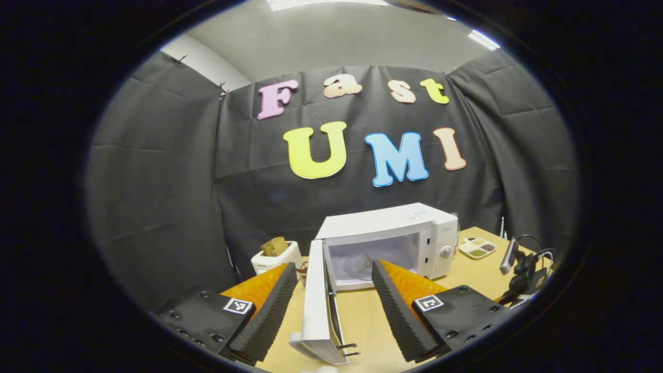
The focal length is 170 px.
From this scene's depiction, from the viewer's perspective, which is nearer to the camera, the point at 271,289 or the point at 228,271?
the point at 271,289

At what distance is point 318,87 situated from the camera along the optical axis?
937mm

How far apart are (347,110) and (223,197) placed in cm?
93.6

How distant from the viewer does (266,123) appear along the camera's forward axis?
2.944 feet

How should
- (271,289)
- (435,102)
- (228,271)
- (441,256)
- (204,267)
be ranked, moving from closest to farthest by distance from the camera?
(271,289) → (441,256) → (204,267) → (228,271) → (435,102)

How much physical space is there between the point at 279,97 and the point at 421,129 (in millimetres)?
976

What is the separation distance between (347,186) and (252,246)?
661 mm

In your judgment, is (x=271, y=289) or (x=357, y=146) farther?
(x=357, y=146)

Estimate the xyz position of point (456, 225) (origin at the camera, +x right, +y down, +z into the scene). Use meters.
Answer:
(0.385, 0.127, 0.390)

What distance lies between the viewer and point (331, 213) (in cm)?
82.8

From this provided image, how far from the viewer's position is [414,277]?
0.096m

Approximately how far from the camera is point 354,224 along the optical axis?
0.567 m

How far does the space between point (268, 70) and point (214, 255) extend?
260.6 cm

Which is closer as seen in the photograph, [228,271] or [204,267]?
[204,267]

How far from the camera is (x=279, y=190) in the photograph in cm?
82.6

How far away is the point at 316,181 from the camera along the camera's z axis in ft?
2.733

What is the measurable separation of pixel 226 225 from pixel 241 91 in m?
1.115

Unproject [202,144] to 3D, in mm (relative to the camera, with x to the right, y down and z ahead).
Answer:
(-757, -298, 725)

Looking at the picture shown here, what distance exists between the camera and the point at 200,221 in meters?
0.655

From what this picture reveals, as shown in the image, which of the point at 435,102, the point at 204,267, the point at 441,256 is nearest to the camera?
the point at 441,256

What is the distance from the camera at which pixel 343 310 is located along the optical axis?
0.385 m

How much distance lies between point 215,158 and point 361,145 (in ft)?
2.863

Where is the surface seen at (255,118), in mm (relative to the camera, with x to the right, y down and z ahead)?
(-492, -524, 907)
